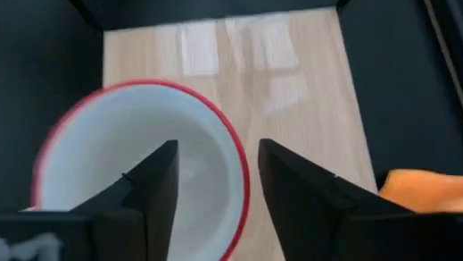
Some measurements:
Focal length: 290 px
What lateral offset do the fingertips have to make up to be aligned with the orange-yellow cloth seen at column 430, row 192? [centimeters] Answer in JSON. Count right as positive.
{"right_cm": 17.3}
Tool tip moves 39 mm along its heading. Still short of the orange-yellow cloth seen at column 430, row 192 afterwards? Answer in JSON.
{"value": true}
